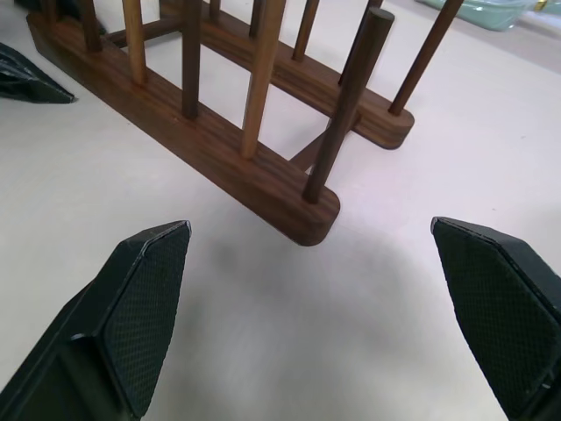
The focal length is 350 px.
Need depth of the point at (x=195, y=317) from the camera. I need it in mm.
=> Around 124 millimeters.
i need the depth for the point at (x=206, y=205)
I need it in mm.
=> Around 159 millimeters.
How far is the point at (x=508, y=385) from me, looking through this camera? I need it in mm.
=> Around 68 millimeters.
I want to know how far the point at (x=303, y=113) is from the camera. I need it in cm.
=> Around 22.8 centimeters.
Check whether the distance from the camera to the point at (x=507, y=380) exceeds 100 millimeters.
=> No.
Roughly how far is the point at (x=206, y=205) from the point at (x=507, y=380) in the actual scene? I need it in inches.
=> Around 4.9 inches.
